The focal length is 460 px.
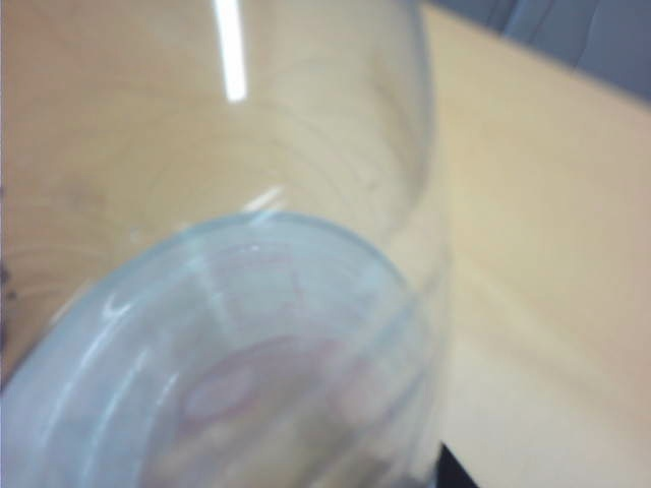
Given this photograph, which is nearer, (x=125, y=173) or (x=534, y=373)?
(x=534, y=373)

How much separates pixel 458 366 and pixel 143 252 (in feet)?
0.629

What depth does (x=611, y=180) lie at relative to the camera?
40.1cm

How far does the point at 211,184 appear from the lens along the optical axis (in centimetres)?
31.6

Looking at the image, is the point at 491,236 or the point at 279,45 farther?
the point at 279,45

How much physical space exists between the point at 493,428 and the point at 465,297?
0.081 meters

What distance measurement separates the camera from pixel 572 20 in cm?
151.9

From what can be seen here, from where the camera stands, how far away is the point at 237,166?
0.332 meters

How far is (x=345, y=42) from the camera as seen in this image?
47.6 cm

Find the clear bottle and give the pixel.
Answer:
[234, 334]

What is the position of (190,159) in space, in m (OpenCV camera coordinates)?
(-0.100, -0.059, 0.328)

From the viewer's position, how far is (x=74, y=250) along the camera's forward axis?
0.266 meters

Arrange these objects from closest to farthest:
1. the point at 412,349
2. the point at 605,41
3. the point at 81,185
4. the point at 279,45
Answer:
the point at 412,349 → the point at 81,185 → the point at 279,45 → the point at 605,41

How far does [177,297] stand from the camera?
257 mm

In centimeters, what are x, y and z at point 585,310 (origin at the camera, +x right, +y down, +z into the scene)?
(16.3, 4.4, 29.9)

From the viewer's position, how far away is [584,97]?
0.494 m

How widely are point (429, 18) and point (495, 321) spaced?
0.422 m

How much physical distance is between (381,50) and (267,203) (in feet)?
0.849
